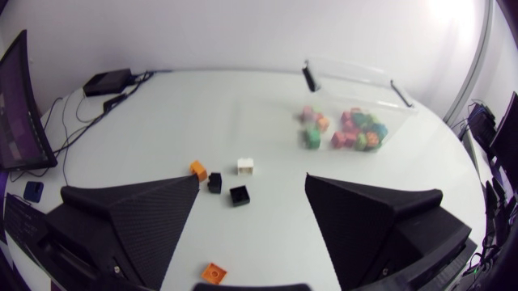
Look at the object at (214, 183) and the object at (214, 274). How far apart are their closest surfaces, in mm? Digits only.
138
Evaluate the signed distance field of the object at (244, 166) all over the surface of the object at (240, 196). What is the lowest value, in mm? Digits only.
40
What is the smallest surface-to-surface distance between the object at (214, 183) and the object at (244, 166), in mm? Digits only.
38
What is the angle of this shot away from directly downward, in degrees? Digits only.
40
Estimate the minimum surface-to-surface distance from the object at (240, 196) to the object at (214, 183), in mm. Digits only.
18
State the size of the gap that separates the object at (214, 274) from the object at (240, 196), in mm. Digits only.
115
